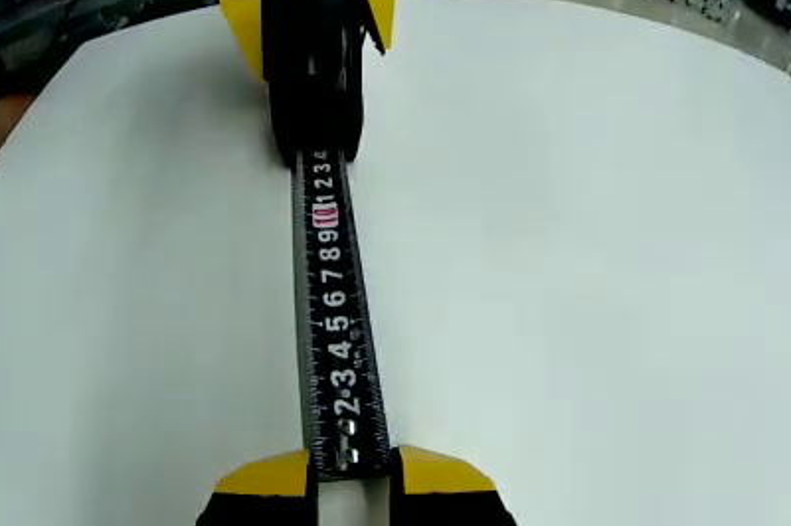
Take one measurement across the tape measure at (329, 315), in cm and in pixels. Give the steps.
Real size ≈ 2.4 cm
Opposite edges: (297, 320), (365, 310)
Size in pixels = √((365 - 297)² + (320 - 310)²) = 69 px
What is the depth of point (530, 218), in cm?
18.8
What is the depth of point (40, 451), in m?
0.118
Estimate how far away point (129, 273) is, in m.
0.170
